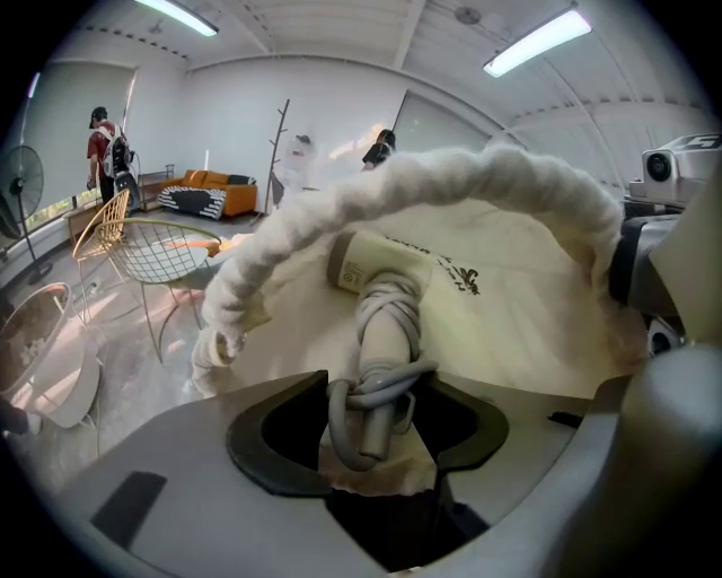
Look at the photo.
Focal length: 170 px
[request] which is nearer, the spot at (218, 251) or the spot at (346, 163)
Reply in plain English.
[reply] That would be the spot at (218, 251).
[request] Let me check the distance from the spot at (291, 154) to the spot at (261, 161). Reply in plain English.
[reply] It comes to 0.67 m.
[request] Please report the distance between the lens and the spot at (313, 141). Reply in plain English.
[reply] 2.00 m from the camera.
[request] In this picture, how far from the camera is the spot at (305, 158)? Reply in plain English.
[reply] About 2.06 m from the camera.
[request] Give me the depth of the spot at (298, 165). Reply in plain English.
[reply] About 2.05 m.
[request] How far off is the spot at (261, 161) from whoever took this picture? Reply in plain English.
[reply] Approximately 2.09 m.
